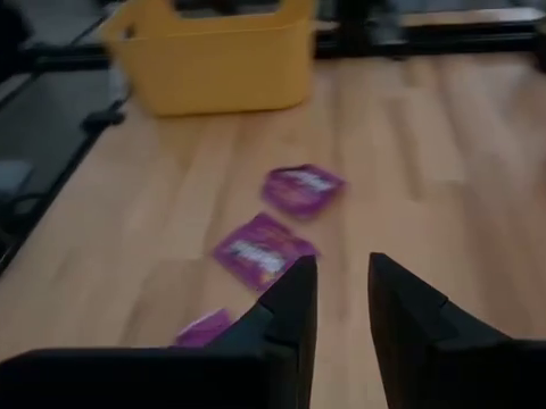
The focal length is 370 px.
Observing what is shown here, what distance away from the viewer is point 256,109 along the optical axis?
20.34 inches

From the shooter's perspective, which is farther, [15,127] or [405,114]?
[15,127]

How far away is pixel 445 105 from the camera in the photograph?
0.48 meters

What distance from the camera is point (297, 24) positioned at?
426mm

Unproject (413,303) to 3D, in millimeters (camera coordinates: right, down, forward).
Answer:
(28, 20, 71)

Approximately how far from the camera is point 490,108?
1.524 feet

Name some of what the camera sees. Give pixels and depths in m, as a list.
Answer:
- yellow bin (209, 51): 0.445 m
- packets (262, 250): 0.340 m

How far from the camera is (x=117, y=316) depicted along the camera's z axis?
32.3cm

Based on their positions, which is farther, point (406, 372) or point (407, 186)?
point (407, 186)

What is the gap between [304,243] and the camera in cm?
34.5

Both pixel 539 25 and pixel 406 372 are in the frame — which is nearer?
pixel 406 372

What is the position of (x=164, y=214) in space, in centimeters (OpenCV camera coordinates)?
(-11.5, 1.0, 40.3)

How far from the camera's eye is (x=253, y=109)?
1.693ft

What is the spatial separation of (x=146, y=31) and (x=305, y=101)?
0.26m

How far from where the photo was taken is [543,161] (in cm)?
38.5

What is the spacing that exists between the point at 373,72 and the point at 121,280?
18.11 inches

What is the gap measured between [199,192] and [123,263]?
10.9 centimetres

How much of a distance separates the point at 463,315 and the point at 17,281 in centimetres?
41.2
